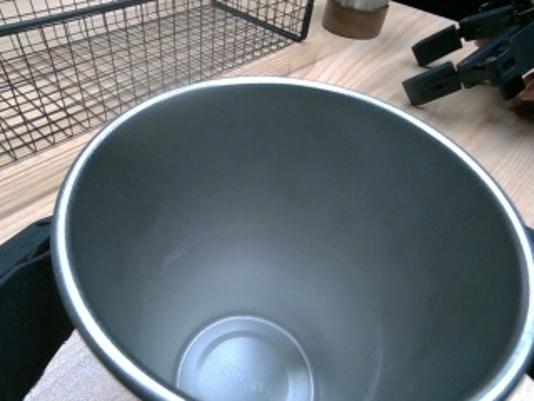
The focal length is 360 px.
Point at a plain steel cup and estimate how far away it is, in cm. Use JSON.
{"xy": [296, 263], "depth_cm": 13.1}
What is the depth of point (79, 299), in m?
0.050
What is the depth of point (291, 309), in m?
0.141
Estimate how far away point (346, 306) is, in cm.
12.0
